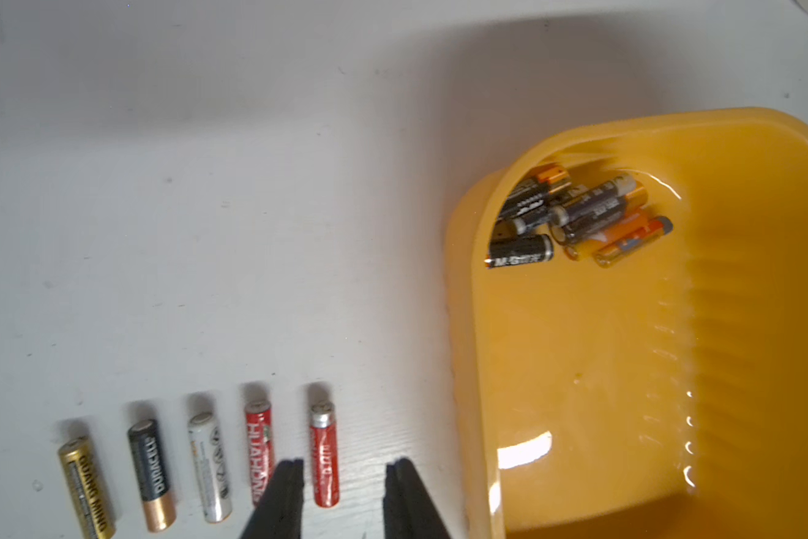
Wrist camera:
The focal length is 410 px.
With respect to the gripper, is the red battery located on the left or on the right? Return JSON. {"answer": "left"}
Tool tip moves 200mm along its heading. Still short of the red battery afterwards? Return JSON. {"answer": false}
